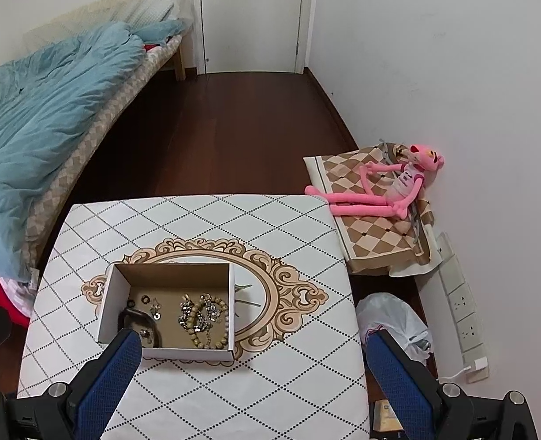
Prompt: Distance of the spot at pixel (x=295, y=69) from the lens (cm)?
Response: 218.3 centimetres

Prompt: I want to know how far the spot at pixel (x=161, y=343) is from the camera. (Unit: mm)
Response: 338 millimetres

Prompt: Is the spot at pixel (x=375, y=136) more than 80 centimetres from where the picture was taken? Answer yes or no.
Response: Yes

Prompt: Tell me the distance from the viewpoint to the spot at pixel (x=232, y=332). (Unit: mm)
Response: 294 millimetres

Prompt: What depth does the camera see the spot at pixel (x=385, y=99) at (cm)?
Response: 98.9 centimetres

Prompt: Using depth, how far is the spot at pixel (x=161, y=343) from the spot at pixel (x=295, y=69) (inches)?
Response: 95.9 inches

